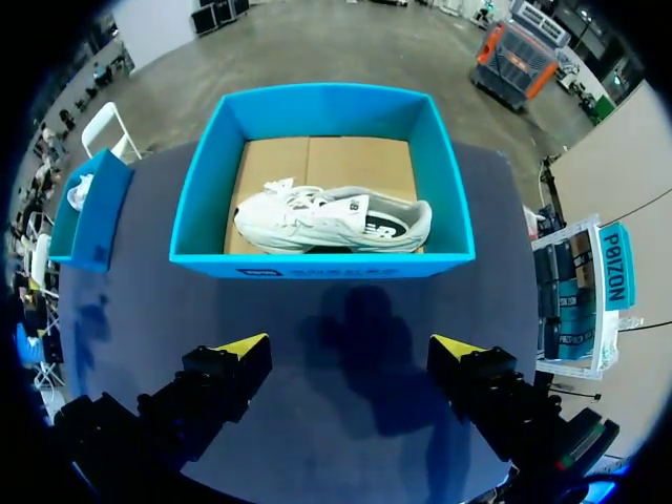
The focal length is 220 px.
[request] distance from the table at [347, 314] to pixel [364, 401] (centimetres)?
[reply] 15.7 centimetres.
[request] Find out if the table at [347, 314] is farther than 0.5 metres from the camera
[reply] No.
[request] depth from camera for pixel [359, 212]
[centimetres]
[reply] 25.9 centimetres.
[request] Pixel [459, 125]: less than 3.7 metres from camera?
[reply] Yes.
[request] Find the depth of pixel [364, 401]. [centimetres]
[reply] 31.5 centimetres.
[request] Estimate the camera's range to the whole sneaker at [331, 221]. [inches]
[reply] 10.0 inches.
